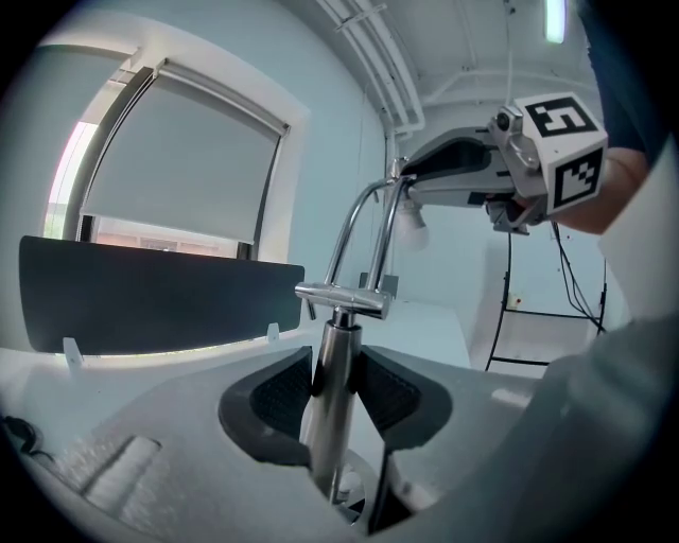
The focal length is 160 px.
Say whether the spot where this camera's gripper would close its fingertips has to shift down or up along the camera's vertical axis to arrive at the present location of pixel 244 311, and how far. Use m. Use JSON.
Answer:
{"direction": "down", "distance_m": 0.065}

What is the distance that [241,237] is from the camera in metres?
0.652

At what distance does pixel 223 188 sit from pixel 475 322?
2.182m

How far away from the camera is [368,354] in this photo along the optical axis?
0.092m

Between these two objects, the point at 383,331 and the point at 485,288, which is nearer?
the point at 383,331

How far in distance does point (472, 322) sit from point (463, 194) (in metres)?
1.808

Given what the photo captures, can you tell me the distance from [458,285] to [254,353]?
176.4 centimetres

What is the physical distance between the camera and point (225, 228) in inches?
23.04

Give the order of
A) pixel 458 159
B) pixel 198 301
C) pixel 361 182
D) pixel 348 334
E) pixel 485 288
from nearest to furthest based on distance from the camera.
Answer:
pixel 348 334
pixel 458 159
pixel 198 301
pixel 361 182
pixel 485 288

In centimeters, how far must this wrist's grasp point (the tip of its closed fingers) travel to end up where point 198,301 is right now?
39.8

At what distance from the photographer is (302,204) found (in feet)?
2.143

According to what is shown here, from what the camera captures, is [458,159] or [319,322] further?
[319,322]

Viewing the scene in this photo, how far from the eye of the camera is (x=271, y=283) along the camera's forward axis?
469 mm

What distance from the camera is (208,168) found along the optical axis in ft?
1.553

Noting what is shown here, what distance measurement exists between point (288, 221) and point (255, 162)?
380 millimetres

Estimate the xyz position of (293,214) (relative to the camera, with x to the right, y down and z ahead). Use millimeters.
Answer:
(-184, -222, 618)

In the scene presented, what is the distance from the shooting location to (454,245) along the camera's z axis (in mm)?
1430

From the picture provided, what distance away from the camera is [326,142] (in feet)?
2.419

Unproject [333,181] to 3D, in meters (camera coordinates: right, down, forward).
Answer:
(-0.028, -0.483, 0.818)

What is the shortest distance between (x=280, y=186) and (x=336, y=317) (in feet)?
2.481

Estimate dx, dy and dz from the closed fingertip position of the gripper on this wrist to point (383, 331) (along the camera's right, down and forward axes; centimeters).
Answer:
(19.7, 23.2, 58.3)

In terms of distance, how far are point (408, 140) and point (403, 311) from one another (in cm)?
210.6

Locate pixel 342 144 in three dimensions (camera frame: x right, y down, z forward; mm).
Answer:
(21, -783, 856)

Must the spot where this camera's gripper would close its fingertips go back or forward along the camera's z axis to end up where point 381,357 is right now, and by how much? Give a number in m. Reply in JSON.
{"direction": "back", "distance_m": 0.023}

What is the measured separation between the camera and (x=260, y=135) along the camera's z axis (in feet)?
2.039

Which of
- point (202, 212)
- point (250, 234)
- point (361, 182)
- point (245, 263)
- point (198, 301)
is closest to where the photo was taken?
point (198, 301)

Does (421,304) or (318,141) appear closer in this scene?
(318,141)
